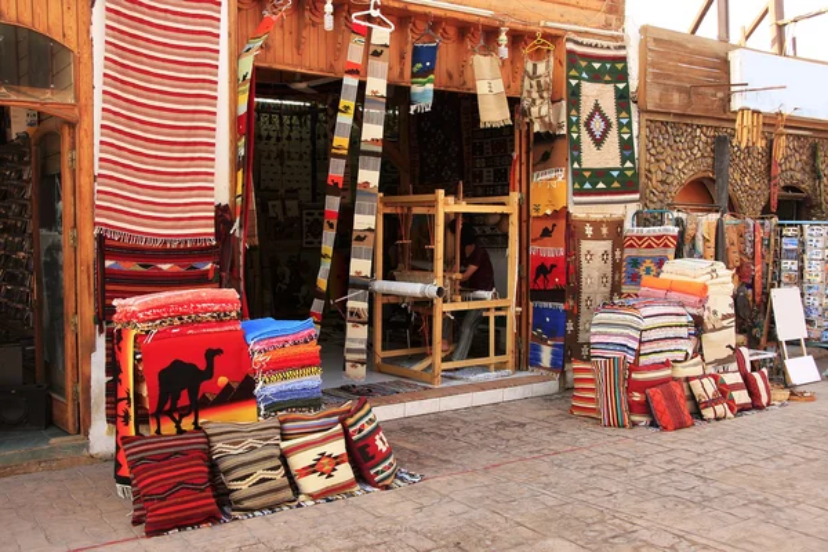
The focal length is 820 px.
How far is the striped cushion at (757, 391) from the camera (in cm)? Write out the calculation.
Endpoints: (753, 370), (764, 409)
Physical span ≈ 38.2 cm
Span in pixels = √((764 − 753)² + (409 − 370)²) = 41 px
Depth = focal length × physical span ÷ span in pixels = 820 × 38.2 ÷ 41 = 764.0 cm
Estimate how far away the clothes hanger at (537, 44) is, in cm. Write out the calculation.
Endpoints: (523, 48), (554, 48)
Physical span ≈ 30.9 cm
Span in pixels = 554 − 523 = 31 px
Depth = focal length × physical span ÷ span in pixels = 820 × 30.9 ÷ 31 = 817.4 cm
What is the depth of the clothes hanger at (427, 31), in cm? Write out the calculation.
Endpoints: (428, 16), (428, 43)
Physical span ≈ 24.7 cm
Span in pixels = 43 − 16 = 27 px
Depth = focal length × physical span ÷ span in pixels = 820 × 24.7 ÷ 27 = 750.1 cm
